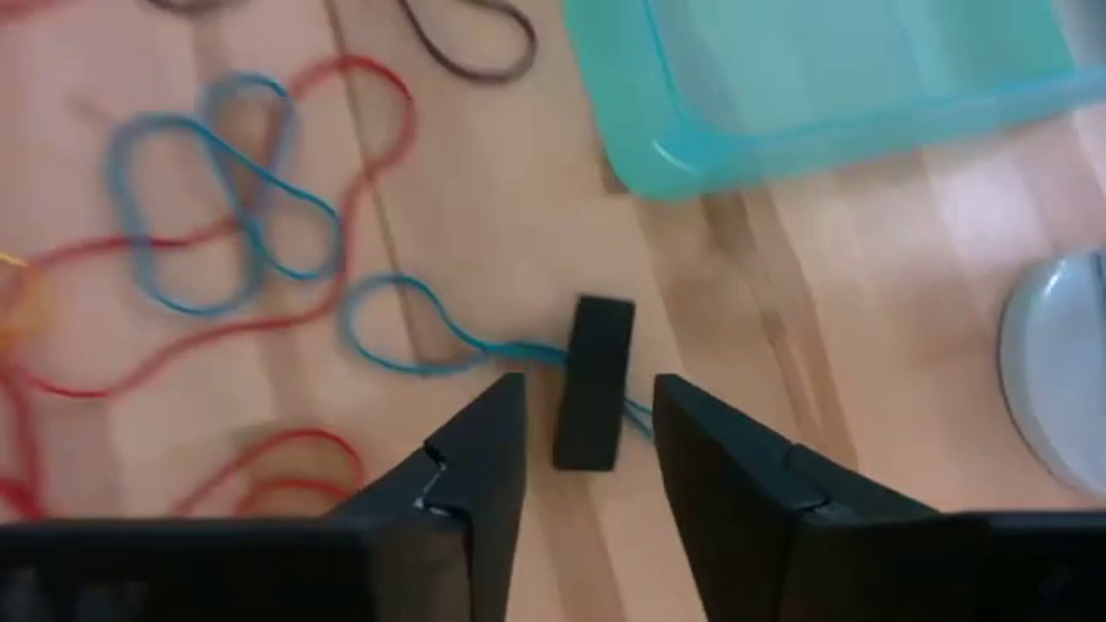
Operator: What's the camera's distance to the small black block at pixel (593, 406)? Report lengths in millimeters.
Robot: Looks like 182 mm.
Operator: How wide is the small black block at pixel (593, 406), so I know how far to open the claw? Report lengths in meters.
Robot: I'd put it at 0.020 m.
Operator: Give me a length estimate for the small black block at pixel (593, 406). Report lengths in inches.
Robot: Probably 2.2 in.
